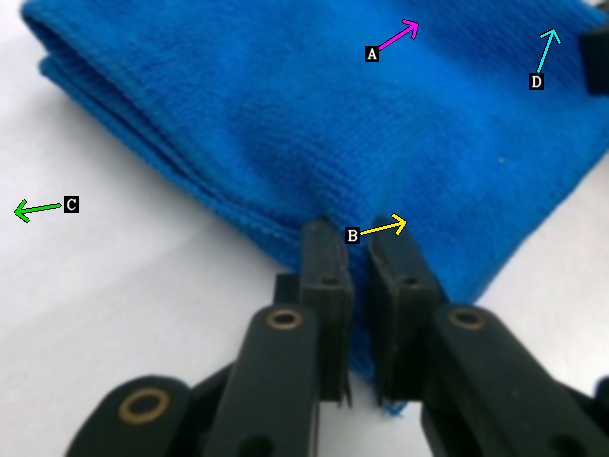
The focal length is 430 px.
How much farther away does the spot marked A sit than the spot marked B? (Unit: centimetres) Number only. 4.3
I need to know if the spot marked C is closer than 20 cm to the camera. Yes.
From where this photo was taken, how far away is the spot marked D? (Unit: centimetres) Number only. 13.6
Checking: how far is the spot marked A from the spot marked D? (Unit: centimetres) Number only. 4.4
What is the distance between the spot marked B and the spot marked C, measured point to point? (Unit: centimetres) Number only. 10.4
